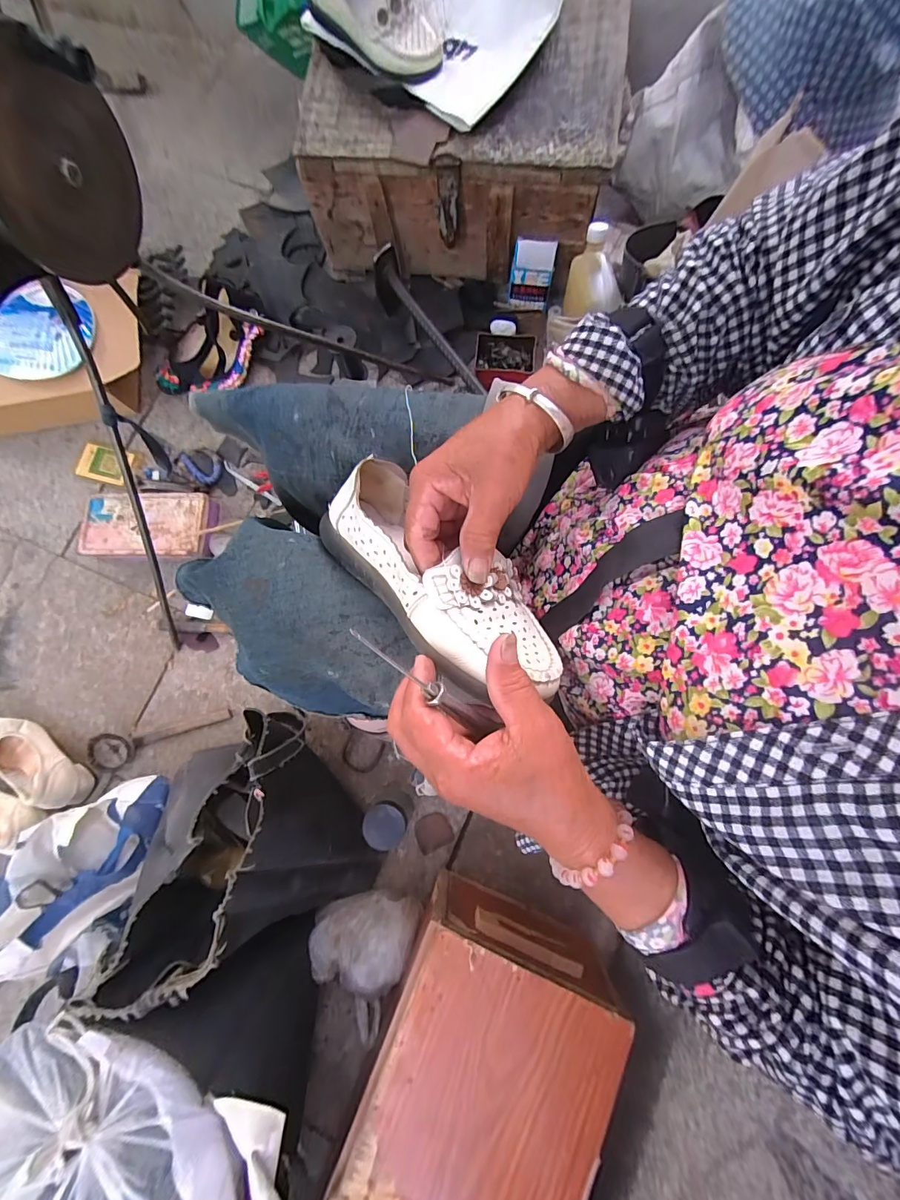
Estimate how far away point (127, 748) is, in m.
0.729
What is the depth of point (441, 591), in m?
0.275
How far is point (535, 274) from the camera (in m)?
0.700
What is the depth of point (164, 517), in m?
0.778
